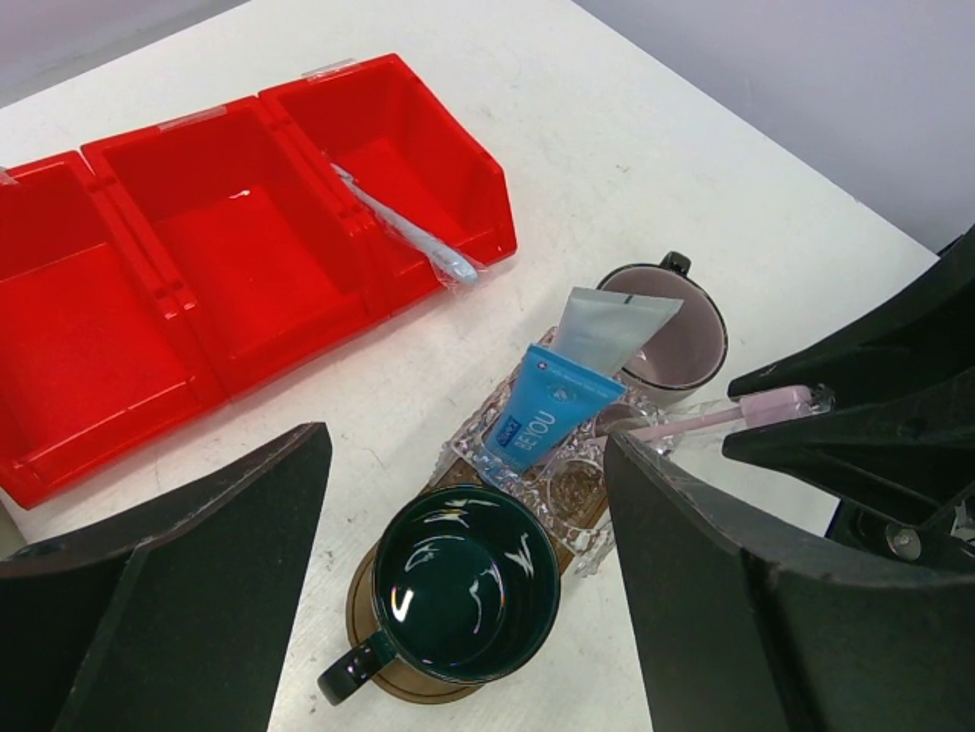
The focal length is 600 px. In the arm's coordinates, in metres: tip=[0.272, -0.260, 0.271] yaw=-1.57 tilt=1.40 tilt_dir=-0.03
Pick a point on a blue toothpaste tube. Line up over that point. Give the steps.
Blue toothpaste tube: at (556, 395)
Where the gripper would land: (394, 586)
Offset right in the image: about 0.058 m
Offset up in the image: about 0.068 m
Image right, in the arm's axes = (cos(yaw), sin(yaw)) = (cos(-1.57), sin(-1.57)) = (0.001, -1.000)
Image up, in the arm's axes = (-sin(yaw), cos(yaw)) = (1.000, 0.001)
Move = offset right * image right + offset up * image up = 0.058 * (0.001, -1.000) + 0.068 * (1.000, 0.001) = (0.068, -0.058) m
Goal = tip + move = (0.272, -0.260) + (0.068, -0.058) = (0.340, -0.318) m
Distance to move = sqrt(0.068^2 + (-0.058)^2) = 0.089 m
Lined up to begin with (within 0.02 m)? 0.089 >= 0.02, so no
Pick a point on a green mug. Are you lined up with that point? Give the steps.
Green mug: at (465, 571)
Where the gripper would land: (394, 586)
Offset right in the image: about 0.039 m
Offset up in the image: about 0.011 m
Image right, in the arm's axes = (cos(yaw), sin(yaw)) = (cos(-1.57), sin(-1.57)) = (0.001, -1.000)
Image up, in the arm's axes = (-sin(yaw), cos(yaw)) = (1.000, 0.001)
Move = offset right * image right + offset up * image up = 0.039 * (0.001, -1.000) + 0.011 * (1.000, 0.001) = (0.011, -0.039) m
Goal = tip + move = (0.272, -0.260) + (0.011, -0.039) = (0.283, -0.299) m
Distance to move = sqrt(0.011^2 + (-0.039)^2) = 0.041 m
Lined up (within 0.02 m)? 0.041 >= 0.02, so no
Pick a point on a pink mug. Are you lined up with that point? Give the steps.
Pink mug: at (681, 357)
Where the gripper would land: (394, 586)
Offset right in the image: about 0.177 m
Offset up in the image: about 0.152 m
Image right, in the arm's axes = (cos(yaw), sin(yaw)) = (cos(-1.57), sin(-1.57)) = (0.001, -1.000)
Image up, in the arm's axes = (-sin(yaw), cos(yaw)) = (1.000, 0.001)
Move = offset right * image right + offset up * image up = 0.177 * (0.001, -1.000) + 0.152 * (1.000, 0.001) = (0.152, -0.177) m
Goal = tip + move = (0.272, -0.260) + (0.152, -0.177) = (0.424, -0.437) m
Distance to move = sqrt(0.152^2 + (-0.177)^2) = 0.233 m
Lined up (within 0.02 m)? 0.233 >= 0.02, so no
